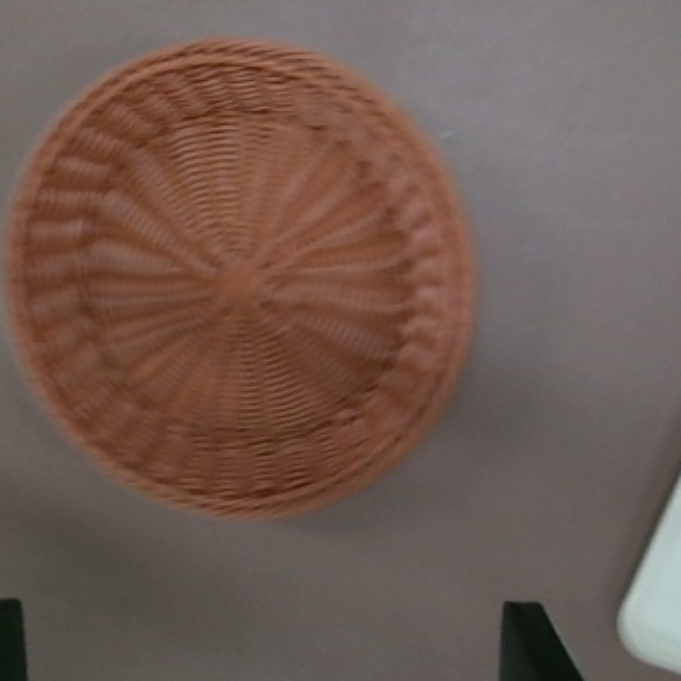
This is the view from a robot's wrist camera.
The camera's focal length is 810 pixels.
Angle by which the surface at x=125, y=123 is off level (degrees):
57
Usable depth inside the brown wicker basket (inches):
1.8
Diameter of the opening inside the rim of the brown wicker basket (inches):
10.8
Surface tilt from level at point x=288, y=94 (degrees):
61
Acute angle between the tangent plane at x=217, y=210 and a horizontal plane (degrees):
3
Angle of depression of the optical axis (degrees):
78
